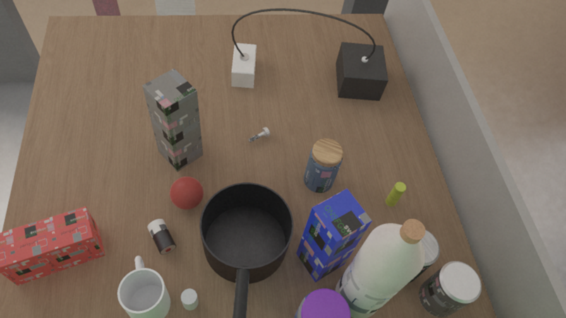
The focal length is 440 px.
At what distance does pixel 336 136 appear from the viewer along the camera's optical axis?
3.433 ft

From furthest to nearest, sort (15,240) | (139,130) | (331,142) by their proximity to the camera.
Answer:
(139,130)
(331,142)
(15,240)

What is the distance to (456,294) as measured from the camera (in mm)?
752

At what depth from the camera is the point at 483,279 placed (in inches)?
35.55

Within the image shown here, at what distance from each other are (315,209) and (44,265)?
487 millimetres

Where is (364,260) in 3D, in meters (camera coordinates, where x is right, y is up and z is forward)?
(0.122, -0.152, 0.659)

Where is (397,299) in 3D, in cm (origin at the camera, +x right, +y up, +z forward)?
(21.9, -27.0, 84.9)

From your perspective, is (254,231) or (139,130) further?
(139,130)

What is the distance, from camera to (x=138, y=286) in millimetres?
797

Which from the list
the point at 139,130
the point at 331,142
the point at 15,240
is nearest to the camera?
the point at 15,240

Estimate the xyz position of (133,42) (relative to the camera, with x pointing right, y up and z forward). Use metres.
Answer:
(-0.387, 0.302, 1.146)

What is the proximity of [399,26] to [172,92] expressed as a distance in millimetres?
722

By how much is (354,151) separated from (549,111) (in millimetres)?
1757

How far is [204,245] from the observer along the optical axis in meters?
0.772

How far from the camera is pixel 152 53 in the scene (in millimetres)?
1131

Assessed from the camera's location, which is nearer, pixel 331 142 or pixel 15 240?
pixel 15 240

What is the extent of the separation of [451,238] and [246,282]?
460 mm

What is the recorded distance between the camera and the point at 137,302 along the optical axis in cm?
79.4

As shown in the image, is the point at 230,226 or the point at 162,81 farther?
the point at 230,226

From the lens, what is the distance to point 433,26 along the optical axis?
1045mm

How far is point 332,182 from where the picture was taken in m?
0.935

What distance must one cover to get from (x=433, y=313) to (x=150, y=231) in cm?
55.8

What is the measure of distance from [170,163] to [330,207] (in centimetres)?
40.3
